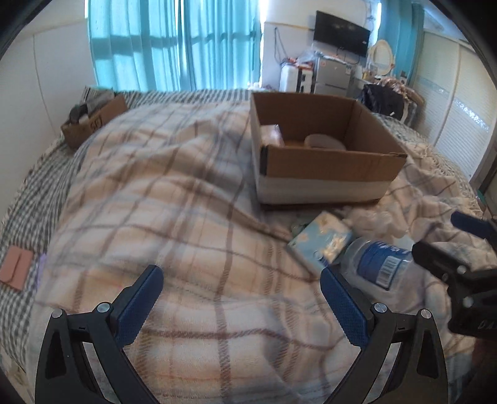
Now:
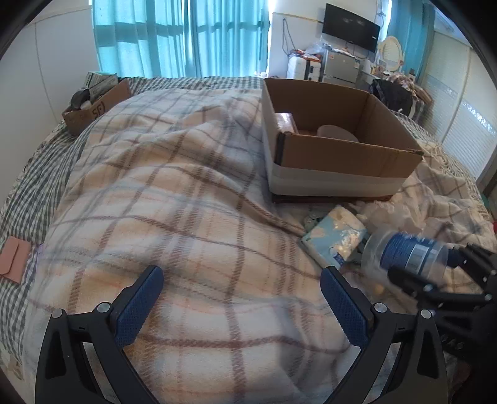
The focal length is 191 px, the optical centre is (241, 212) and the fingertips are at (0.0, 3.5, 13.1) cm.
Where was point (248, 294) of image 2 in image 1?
[236, 294]
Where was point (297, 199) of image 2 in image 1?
[284, 207]
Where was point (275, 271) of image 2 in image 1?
[262, 273]
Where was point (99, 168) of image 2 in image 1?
[99, 181]
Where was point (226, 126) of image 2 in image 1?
[217, 140]
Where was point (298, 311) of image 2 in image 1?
[283, 309]
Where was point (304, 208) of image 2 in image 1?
[291, 215]
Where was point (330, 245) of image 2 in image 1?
[315, 249]
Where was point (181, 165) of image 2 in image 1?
[175, 178]
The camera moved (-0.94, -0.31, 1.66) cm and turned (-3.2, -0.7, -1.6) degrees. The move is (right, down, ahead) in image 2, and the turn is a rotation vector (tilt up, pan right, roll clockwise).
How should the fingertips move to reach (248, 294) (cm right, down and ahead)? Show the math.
In image 1: (236, 294)
Lens distortion: small
Corrected for the turn = (236, 294) rotated by (3.2, 0.7, 1.6) degrees = (236, 281)
Shift in y = 281 - 294 = -13 px
Pixels from centre = 281 - 212 = 69 px
Depth = (focal length * move down - pixels from centre * move ahead) / shift = (191 * (-0.31) - 69 * 1.66) / (-13) = (-59.21 - 114.54) / (-13) = -173.75 / (-13) = 13.4 cm
Right of the camera ~ 0.6 cm
Down from the camera ~ 6.1 cm
From the fingertips = (right, down, depth) - fingertips = (0.6, 6.1, 13.4) - (0.0, 3.5, 13.1) = (0.6, 2.6, 0.3) cm
Is that point where the fingertips would close? no
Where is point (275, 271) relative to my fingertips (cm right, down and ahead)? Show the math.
In image 1: (262, 273)
Lens distortion: small
Corrected for the turn = (262, 273) rotated by (3.2, 0.7, 1.6) degrees = (262, 262)
Shift in x = 262 - 275 = -13 px
Pixels from centre = 262 - 241 = 21 px
Depth = (focal length * move right - pixels from centre * move ahead) / shift = (191 * (-0.94) - 21 * 1.66) / (-13) = (-179.54 - 34.86) / (-13) = -214.4 / (-13) = 16.5 cm
Right of the camera ~ 3.1 cm
Down from the camera ~ 5.3 cm
From the fingertips = (right, down, depth) - fingertips = (3.1, 5.3, 16.5) - (0.0, 3.5, 13.1) = (3.1, 1.8, 3.4) cm
Is that point where the fingertips would close? no
